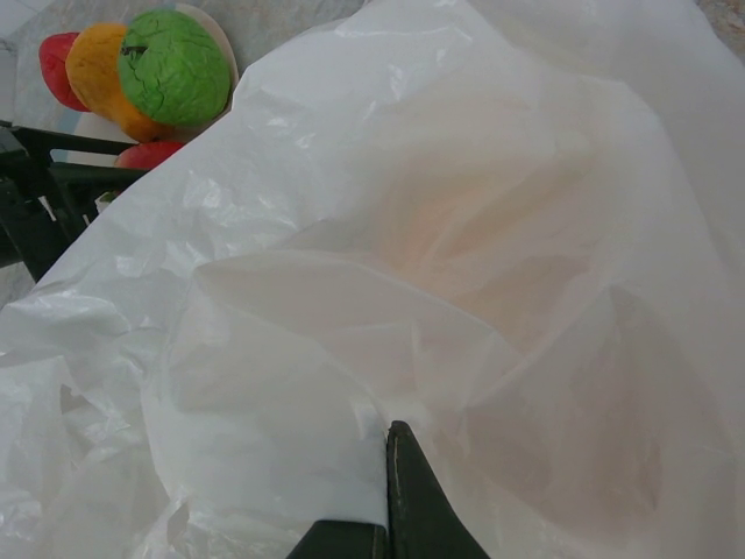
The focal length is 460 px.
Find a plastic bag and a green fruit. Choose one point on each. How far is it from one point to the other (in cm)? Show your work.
Plastic bag: pixel (440, 224), depth ≈ 21.9 cm
Green fruit: pixel (175, 70), depth ≈ 28.0 cm
Difference across the image ≈ 18.7 cm
Depth difference = 28.0 - 21.9 = 6.1 cm
Distance = √(difference across the image² + depth difference²) = √(18.7² + 6.1²) = 19.7 cm
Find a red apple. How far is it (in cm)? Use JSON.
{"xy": [55, 47], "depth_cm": 35.0}
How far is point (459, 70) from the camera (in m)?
0.203
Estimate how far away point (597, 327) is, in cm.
18.9
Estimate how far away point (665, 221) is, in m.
0.184
